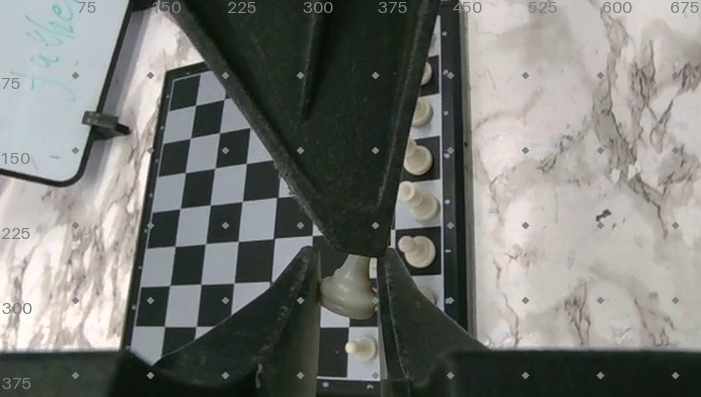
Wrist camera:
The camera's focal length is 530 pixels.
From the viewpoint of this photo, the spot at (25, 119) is 49.6 centimetres away.
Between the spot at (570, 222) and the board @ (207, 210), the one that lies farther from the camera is the board @ (207, 210).
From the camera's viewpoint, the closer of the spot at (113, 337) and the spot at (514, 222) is the spot at (514, 222).
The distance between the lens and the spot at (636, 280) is 29.7 centimetres.
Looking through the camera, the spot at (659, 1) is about 33.4 centimetres away.
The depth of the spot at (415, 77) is 11.6 centimetres.
